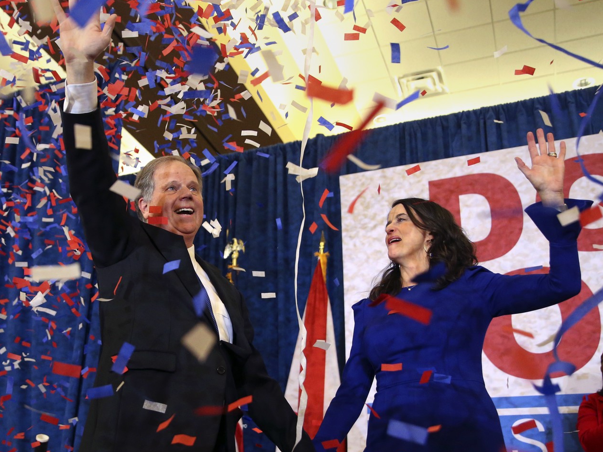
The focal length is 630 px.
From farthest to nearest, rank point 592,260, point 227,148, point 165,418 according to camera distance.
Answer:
1. point 227,148
2. point 592,260
3. point 165,418

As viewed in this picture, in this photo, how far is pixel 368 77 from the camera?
4.71 metres

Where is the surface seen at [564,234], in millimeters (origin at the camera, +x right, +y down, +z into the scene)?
(683, 23, 1638)

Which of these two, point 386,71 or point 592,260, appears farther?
point 386,71

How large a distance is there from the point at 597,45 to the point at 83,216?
4200mm

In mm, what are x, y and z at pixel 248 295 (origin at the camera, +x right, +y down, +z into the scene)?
(-362, 479, 4291)

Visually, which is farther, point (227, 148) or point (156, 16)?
point (227, 148)

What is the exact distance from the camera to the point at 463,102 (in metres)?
4.98

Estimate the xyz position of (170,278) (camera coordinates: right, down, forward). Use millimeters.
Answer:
(-299, 120, 1420)

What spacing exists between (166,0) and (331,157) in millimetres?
1588

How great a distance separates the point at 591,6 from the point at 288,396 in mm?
3138

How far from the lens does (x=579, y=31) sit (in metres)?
4.28

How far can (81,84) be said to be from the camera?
1.21m

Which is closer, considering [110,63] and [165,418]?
[165,418]

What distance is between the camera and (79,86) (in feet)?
3.97

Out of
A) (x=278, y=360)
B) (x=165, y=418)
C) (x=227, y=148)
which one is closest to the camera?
(x=165, y=418)

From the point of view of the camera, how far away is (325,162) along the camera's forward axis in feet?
14.5

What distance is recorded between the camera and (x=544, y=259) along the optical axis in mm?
3511

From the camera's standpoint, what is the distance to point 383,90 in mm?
4845

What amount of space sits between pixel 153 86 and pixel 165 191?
2.25 meters

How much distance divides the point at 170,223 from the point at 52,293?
3060 mm

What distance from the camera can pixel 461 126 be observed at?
13.6 ft

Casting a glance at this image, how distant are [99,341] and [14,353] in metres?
0.61
